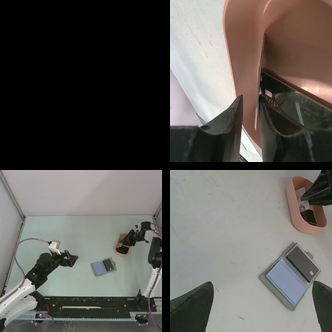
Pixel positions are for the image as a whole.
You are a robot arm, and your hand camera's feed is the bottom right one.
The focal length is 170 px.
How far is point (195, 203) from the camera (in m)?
0.38
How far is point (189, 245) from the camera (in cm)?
33.1
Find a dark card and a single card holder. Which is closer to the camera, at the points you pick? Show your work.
Dark card: pixel (302, 264), depth ≈ 42.3 cm
Single card holder: pixel (278, 292), depth ≈ 37.0 cm
Compare the depths: 37.0 < 42.3
Answer: single card holder
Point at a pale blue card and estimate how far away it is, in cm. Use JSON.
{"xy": [288, 282], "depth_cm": 38.8}
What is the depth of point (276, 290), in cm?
37.0
